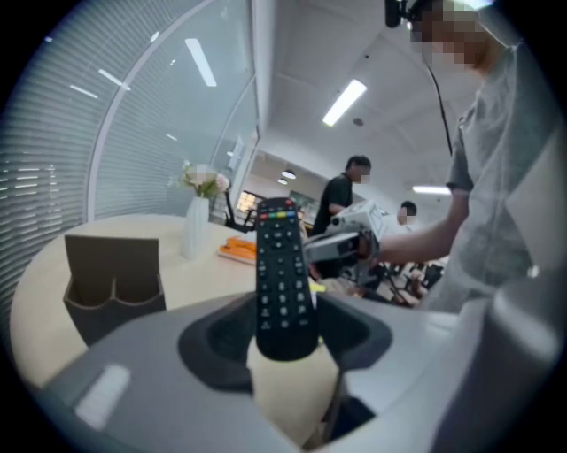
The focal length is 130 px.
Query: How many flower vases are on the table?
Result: One
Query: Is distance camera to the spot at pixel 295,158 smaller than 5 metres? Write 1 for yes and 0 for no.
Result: 1
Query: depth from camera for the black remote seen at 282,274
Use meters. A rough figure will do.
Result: Estimated at 0.1 metres.
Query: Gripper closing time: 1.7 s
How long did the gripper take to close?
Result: 1.7 s
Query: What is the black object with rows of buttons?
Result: A remote control
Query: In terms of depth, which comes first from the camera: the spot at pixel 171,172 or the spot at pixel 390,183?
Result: That would be the spot at pixel 171,172.
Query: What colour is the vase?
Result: White
